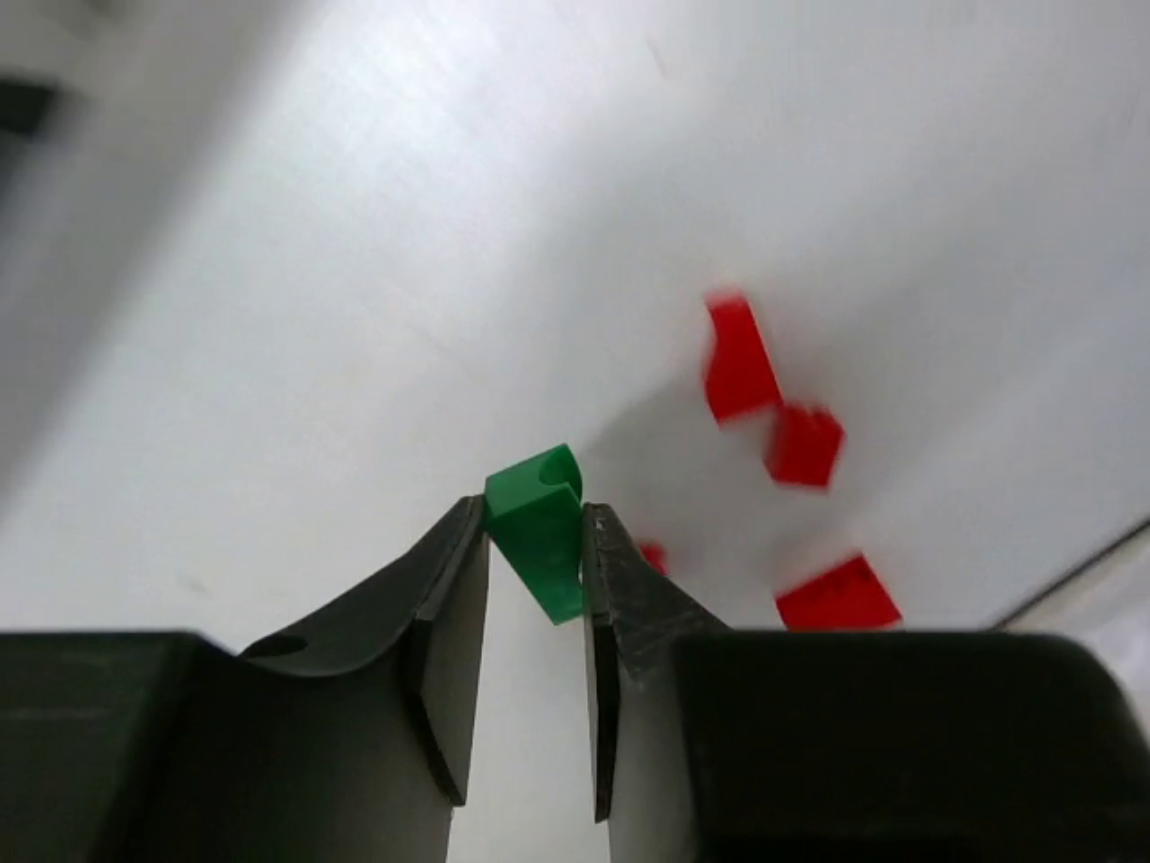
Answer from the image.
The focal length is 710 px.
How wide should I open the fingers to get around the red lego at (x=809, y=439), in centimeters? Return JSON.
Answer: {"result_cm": 1.8}
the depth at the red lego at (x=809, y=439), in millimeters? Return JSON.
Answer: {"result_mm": 196}
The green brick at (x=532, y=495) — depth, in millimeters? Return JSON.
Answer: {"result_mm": 142}
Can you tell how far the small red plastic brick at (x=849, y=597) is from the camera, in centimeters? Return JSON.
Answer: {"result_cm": 21.4}
